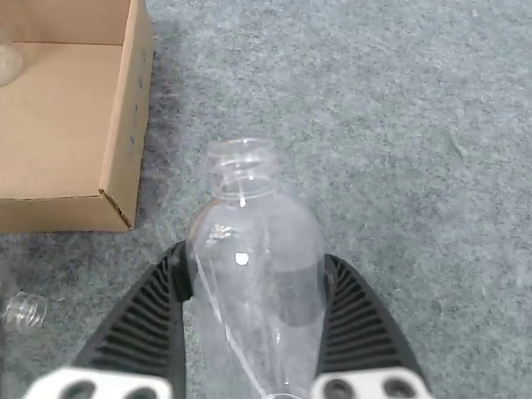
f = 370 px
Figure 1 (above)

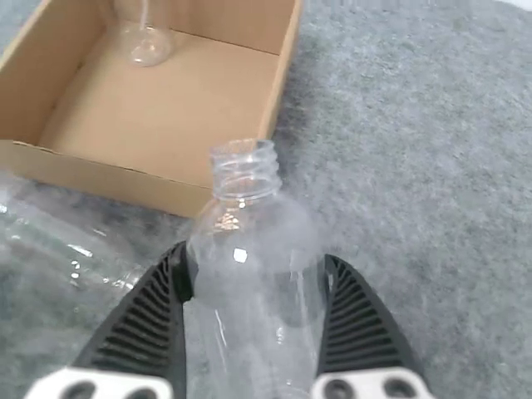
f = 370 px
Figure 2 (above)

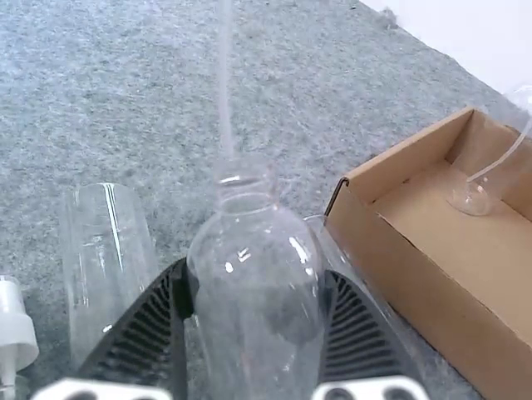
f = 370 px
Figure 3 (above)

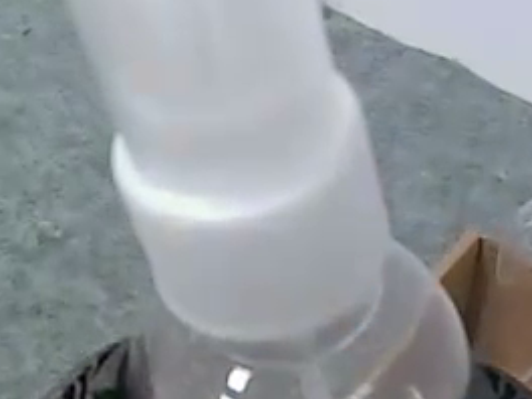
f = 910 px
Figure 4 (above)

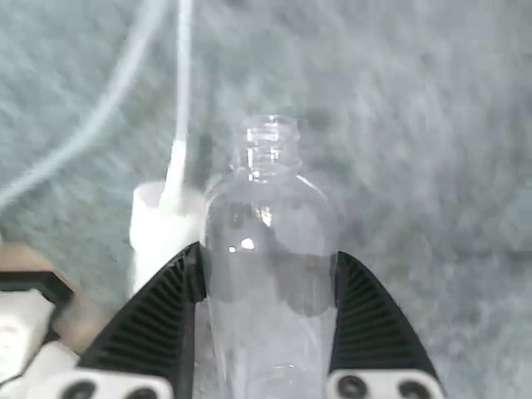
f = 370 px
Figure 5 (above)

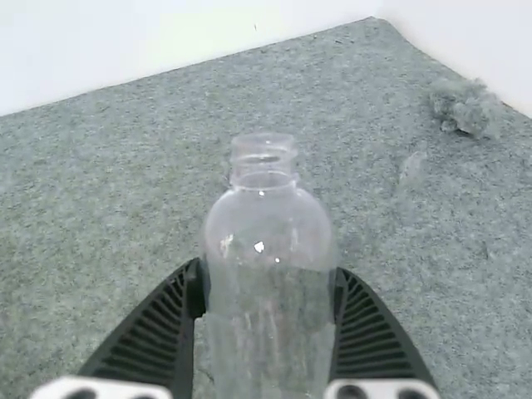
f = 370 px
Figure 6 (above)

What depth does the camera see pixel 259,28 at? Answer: About 43.7 cm.
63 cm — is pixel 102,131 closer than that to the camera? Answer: yes
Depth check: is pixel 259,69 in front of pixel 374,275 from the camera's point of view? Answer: no
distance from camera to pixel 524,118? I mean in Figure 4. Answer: Around 55.0 cm.
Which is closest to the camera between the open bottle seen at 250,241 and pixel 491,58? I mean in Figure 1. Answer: The nearer one is the open bottle seen at 250,241.
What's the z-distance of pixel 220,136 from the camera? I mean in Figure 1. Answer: Roughly 27.3 cm.
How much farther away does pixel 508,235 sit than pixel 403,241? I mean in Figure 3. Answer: Pixel 508,235 is farther by 7.0 cm.
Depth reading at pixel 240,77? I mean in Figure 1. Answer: Depth: 29.9 cm.
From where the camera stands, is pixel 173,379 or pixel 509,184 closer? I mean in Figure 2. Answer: Pixel 173,379 sits closer.
